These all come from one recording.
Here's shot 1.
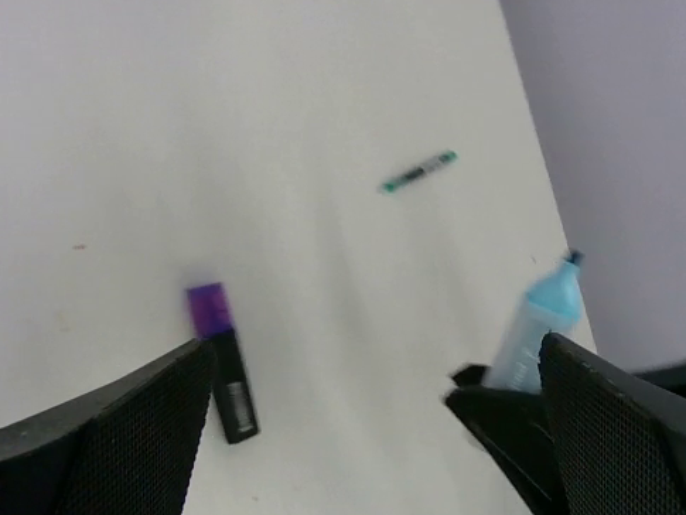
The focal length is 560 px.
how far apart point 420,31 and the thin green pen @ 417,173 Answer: The direct distance between point 420,31 and the thin green pen @ 417,173 works out to 0.176 m.
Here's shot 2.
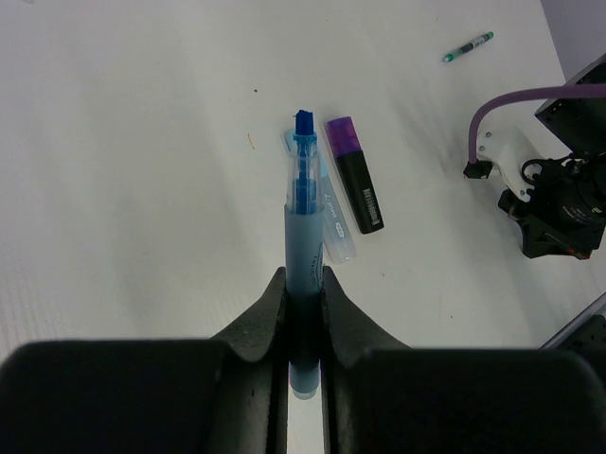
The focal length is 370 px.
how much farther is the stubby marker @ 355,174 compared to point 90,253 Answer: Compared with point 90,253, the stubby marker @ 355,174 is farther from the lens by 0.097 m.
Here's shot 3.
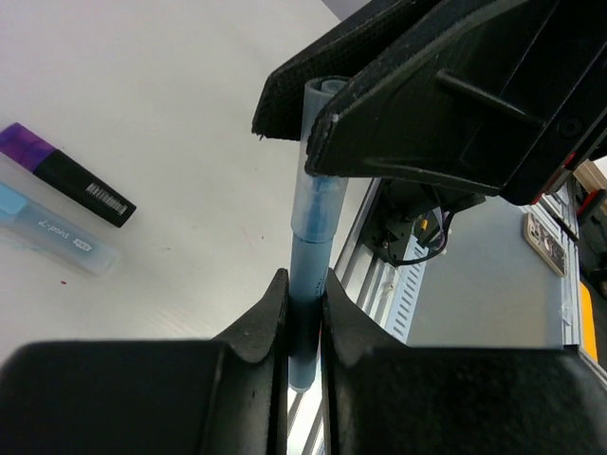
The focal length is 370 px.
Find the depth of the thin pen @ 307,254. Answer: Along the camera's viewing axis, the thin pen @ 307,254 is 0.109 m out.
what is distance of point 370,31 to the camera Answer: The distance from the camera to point 370,31 comes out to 0.082 m.
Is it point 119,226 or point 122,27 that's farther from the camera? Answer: Between point 119,226 and point 122,27, the one lying at greater depth is point 122,27.
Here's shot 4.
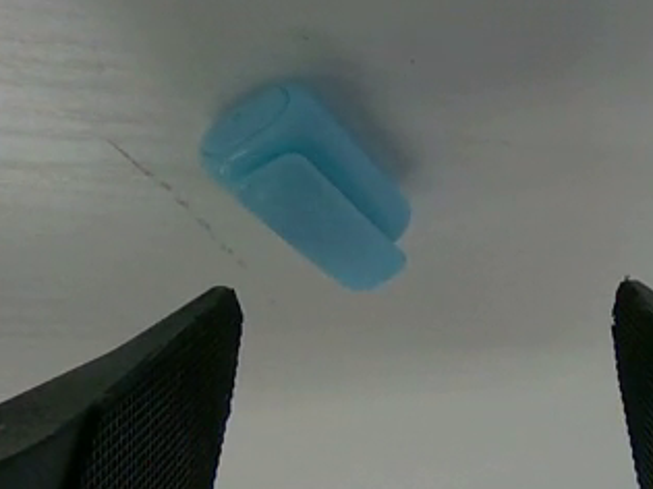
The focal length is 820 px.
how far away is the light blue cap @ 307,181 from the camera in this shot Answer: From where the picture was taken, the light blue cap @ 307,181 is about 0.144 m away.
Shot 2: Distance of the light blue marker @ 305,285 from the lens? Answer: Looking through the camera, the light blue marker @ 305,285 is about 0.113 m away.
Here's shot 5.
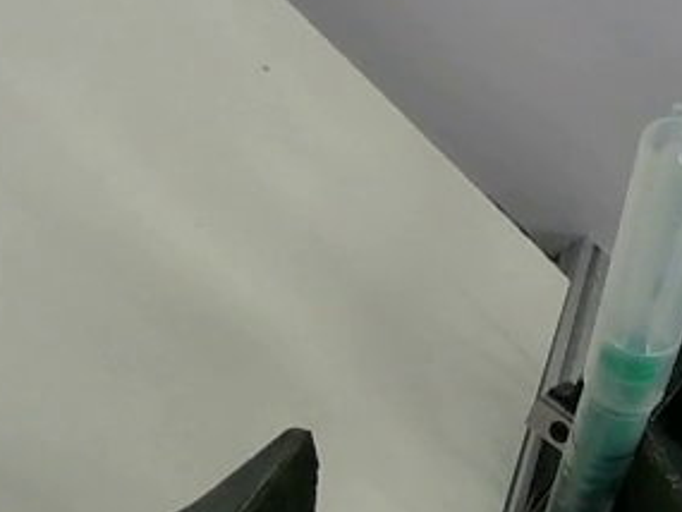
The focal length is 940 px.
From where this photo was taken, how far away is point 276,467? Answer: From where the picture was taken, point 276,467 is about 0.124 m away.
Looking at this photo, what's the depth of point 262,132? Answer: Point 262,132 appears at a camera distance of 0.595 m.
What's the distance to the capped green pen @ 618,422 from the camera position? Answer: The camera sees the capped green pen @ 618,422 at a depth of 0.125 m.
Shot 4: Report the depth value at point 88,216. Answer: From where the picture was taken, point 88,216 is about 0.164 m away.
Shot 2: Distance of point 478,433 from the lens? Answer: From where the picture was taken, point 478,433 is about 0.030 m away.
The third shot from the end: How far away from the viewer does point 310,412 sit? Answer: From where the picture was taken, point 310,412 is about 0.357 m away.
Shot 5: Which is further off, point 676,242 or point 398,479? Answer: Of point 676,242 and point 398,479, the one with the larger depth is point 398,479.
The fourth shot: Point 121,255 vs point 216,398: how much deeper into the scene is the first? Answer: Compared with point 216,398, point 121,255 is farther from the lens by 0.035 m.
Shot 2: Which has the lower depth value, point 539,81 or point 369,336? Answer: Weighing point 539,81 against point 369,336 for camera distance, the nearer is point 369,336.
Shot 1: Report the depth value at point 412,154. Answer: Along the camera's viewing axis, point 412,154 is 0.545 m out.
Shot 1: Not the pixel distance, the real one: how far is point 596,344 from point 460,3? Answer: A straight line from point 596,344 to point 460,3 would be 0.480 m long.
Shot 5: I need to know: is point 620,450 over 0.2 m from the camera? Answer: No
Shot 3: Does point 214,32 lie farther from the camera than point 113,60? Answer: Yes
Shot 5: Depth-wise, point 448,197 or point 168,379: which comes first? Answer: Between point 448,197 and point 168,379, the one more in the foreground is point 168,379.
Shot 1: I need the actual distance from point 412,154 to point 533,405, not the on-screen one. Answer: The direct distance between point 412,154 and point 533,405 works out to 0.360 m.
